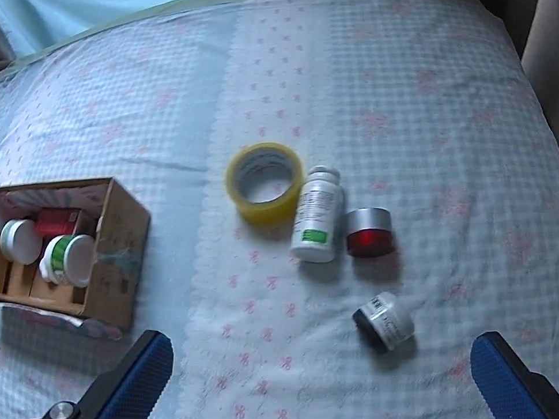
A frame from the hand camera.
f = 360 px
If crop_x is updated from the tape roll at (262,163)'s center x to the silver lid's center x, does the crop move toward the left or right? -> right
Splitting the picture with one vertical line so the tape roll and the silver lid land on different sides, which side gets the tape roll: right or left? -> left
